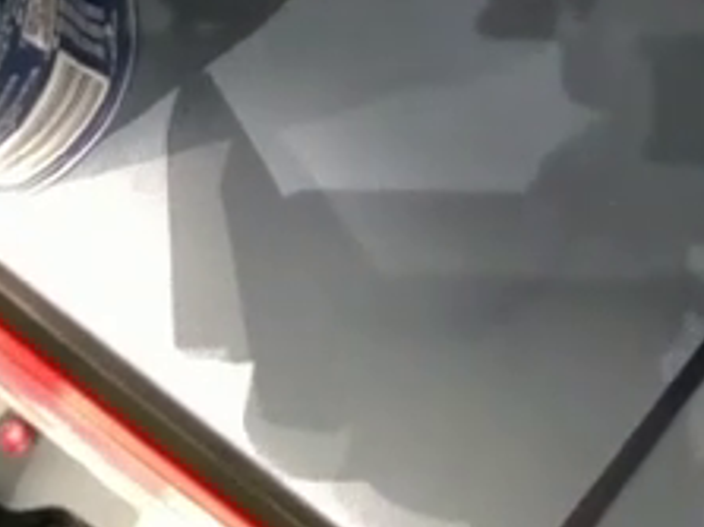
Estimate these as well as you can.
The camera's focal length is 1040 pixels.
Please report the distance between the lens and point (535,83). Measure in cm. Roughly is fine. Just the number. 20
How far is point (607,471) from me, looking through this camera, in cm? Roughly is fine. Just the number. 20
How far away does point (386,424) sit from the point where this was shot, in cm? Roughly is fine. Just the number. 20
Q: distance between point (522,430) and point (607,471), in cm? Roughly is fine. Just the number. 2
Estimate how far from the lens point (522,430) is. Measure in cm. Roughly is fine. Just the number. 20
